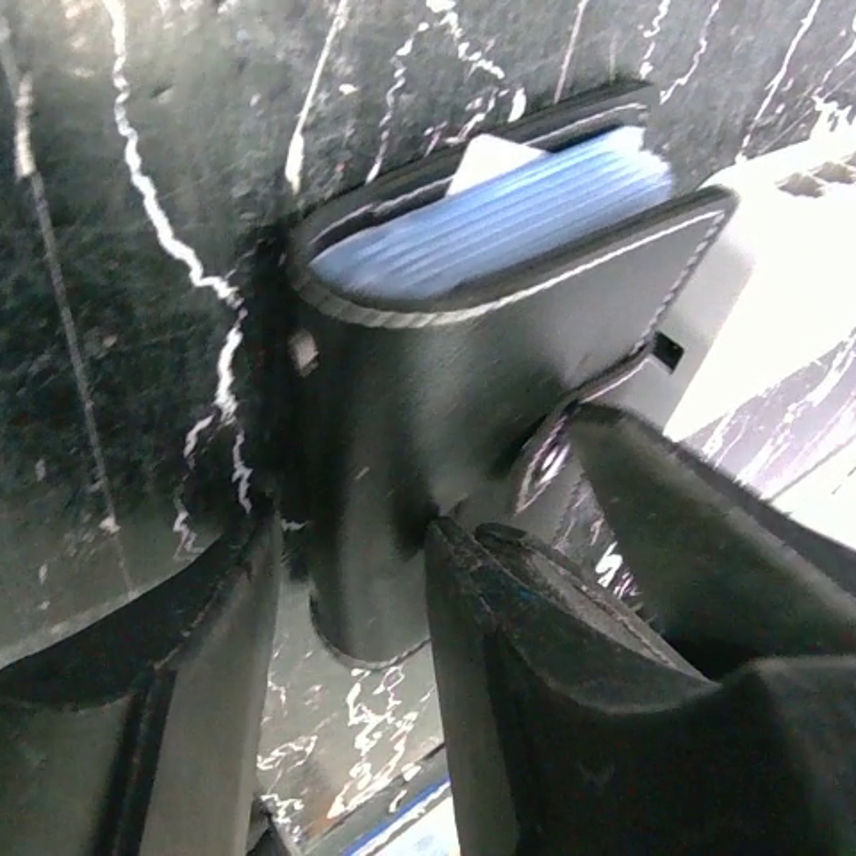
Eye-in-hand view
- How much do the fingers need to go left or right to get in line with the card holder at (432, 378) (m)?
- right 0.013 meters
